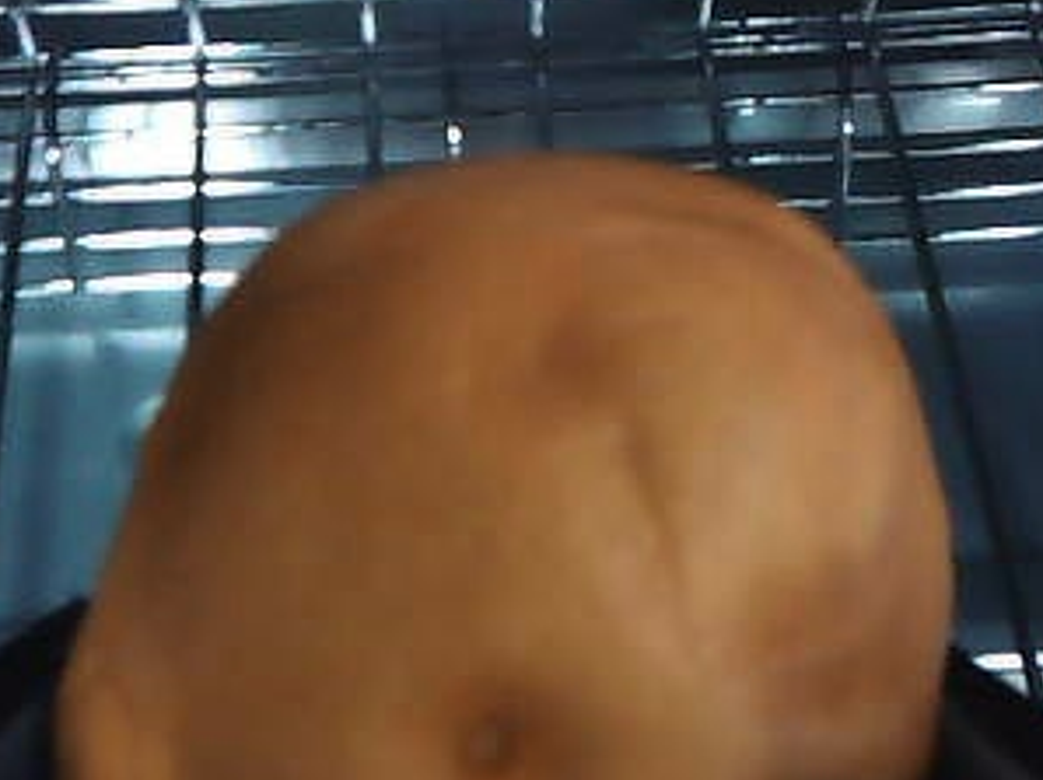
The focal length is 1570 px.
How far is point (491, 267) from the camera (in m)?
0.09
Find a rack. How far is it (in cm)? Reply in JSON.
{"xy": [1041, 127], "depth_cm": 25.3}
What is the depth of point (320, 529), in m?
0.09
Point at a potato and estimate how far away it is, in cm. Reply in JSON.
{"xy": [495, 704], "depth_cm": 8.3}
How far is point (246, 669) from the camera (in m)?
0.09
